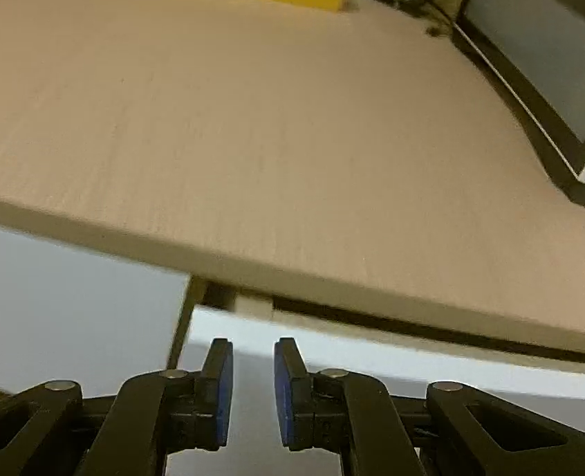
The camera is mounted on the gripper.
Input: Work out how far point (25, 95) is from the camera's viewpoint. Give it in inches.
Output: 9.7
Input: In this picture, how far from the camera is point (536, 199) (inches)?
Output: 13.5
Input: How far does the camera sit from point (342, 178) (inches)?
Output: 11.1
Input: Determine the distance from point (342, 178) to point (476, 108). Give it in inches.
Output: 8.5
